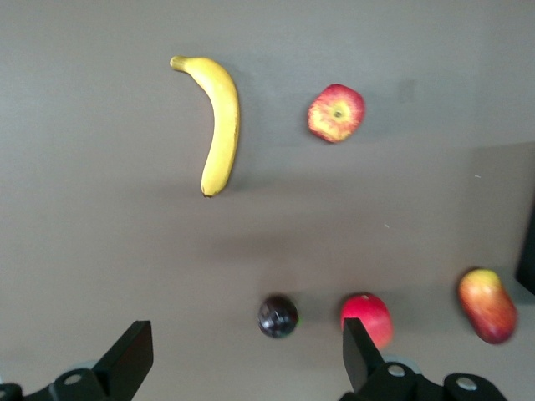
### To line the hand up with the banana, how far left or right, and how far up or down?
left by 2.7 inches, then up by 8.1 inches

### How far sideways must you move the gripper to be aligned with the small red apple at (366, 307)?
right by 5.9 inches

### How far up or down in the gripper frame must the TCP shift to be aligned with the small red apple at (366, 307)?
down by 4.4 inches

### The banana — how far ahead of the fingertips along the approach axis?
10.5 inches

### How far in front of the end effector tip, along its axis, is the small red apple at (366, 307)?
11.5 inches

